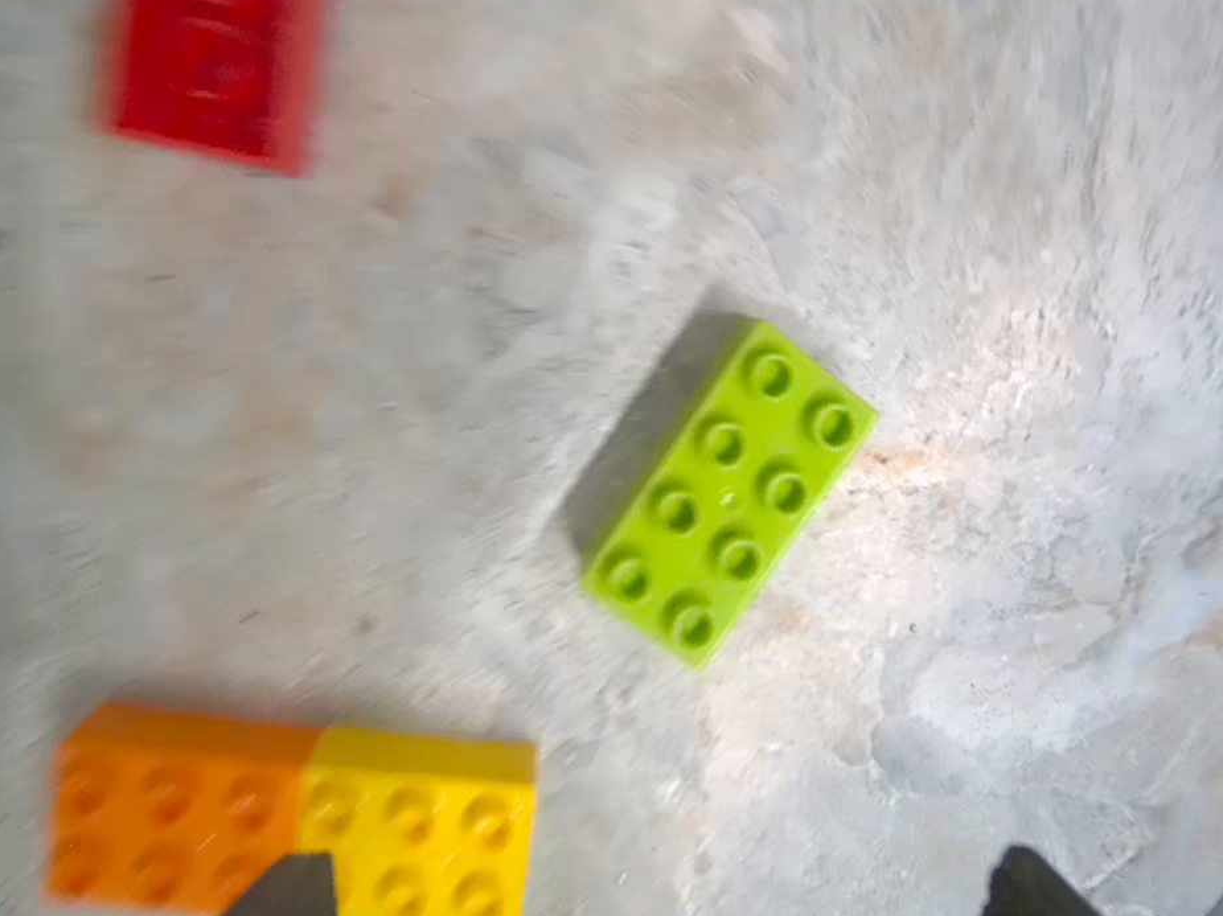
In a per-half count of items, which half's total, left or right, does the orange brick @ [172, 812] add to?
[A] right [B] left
[B] left
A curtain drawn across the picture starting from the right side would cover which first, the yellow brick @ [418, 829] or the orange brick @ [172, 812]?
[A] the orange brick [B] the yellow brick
[B] the yellow brick
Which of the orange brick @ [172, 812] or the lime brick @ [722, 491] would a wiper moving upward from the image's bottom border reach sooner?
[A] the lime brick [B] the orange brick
[B] the orange brick
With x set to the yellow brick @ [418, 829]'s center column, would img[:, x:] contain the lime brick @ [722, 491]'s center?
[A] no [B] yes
[B] yes
